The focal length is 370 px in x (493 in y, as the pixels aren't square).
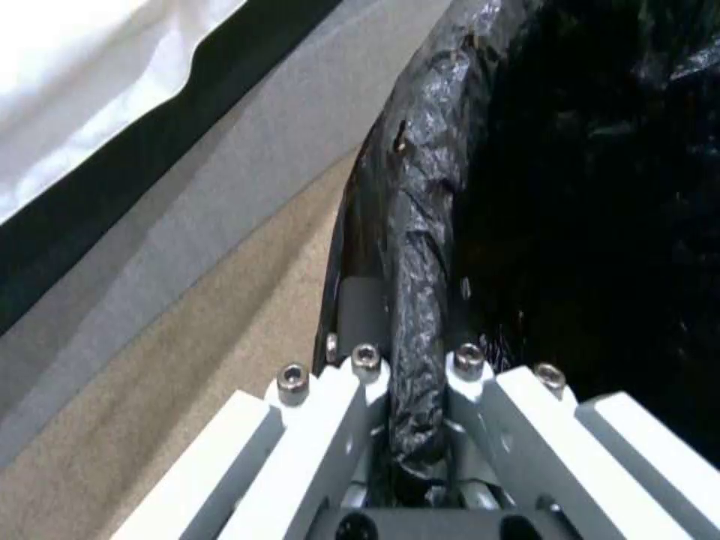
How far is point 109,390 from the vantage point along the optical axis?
446 millimetres

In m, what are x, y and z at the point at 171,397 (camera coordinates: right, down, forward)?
(-0.229, 0.118, 0.444)

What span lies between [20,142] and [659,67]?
1.028ft

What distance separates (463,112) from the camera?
0.386ft

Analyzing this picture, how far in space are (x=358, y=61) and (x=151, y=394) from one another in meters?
0.43

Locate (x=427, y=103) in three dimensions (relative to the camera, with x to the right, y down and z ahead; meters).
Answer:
(0.022, -0.039, 0.115)

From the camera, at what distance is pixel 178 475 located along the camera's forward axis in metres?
0.07

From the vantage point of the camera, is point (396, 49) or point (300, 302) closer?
point (300, 302)

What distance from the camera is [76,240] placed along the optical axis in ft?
0.94

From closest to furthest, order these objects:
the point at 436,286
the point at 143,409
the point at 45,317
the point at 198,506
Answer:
the point at 198,506 → the point at 436,286 → the point at 45,317 → the point at 143,409

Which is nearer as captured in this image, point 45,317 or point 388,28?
point 45,317

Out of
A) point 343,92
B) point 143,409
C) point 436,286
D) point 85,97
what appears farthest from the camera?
point 343,92

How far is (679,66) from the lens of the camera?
159 mm

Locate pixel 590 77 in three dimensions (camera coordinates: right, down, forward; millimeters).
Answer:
(108, -67, 169)

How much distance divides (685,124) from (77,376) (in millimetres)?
568

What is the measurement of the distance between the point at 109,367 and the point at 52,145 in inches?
12.69

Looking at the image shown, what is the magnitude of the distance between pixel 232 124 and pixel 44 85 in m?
0.24

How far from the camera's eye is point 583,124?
0.18 meters

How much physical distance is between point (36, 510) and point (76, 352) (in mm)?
129

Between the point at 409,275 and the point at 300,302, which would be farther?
the point at 300,302

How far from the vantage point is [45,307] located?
1.161ft

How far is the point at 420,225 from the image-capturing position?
0.10 metres

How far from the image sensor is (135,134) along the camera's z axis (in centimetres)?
29.1
